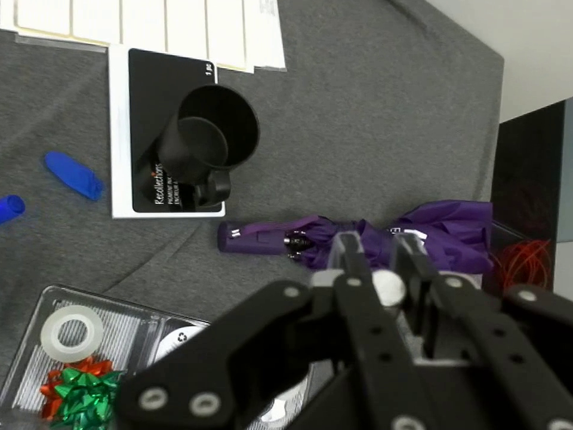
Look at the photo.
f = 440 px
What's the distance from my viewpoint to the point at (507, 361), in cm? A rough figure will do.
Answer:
Depth: 9 centimeters.
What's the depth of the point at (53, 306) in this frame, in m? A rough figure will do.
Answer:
Maybe 0.43 meters.
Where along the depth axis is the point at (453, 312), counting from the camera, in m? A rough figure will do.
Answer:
Estimated at 0.11 meters.
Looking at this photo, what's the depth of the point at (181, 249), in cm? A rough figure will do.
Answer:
Estimated at 50 centimeters.
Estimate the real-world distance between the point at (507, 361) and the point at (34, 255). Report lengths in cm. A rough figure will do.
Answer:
I'd say 45 centimeters.
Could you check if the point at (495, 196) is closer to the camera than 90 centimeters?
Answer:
No
